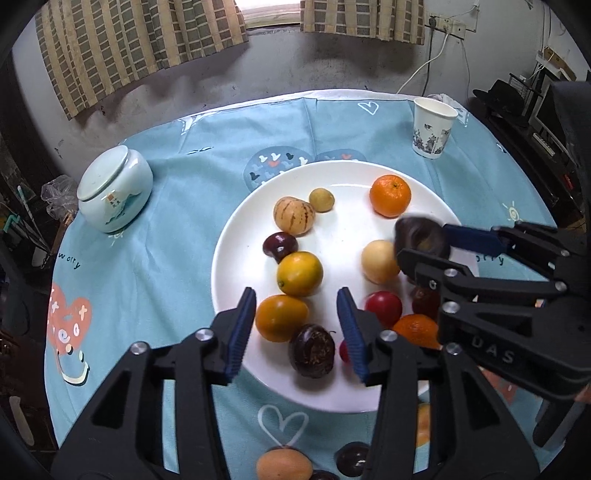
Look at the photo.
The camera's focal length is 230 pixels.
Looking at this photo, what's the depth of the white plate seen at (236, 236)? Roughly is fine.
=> Roughly 22 centimetres from the viewpoint.
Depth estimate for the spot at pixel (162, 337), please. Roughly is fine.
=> Estimated at 18 centimetres.
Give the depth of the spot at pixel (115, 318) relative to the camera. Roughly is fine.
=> The camera is 19 centimetres from the spot at pixel (115, 318).
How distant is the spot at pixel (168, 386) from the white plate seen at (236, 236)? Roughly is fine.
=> Just about 17 centimetres.
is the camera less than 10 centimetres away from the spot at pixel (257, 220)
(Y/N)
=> N
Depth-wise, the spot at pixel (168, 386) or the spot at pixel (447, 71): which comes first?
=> Should be the spot at pixel (168, 386).
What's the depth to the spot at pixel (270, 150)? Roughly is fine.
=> Approximately 32 centimetres.
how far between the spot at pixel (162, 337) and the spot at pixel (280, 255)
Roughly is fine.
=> The distance is about 15 centimetres.
